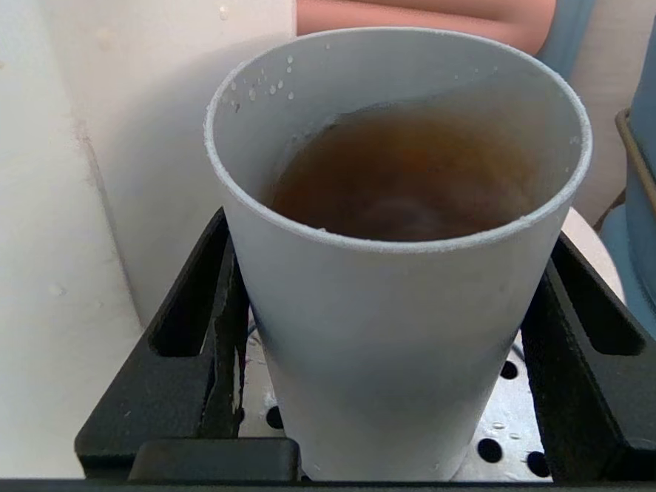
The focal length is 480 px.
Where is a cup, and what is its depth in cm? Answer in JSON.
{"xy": [389, 317], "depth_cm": 6.7}
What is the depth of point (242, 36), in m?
0.124
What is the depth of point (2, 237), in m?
0.086
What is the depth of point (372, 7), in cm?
96.2
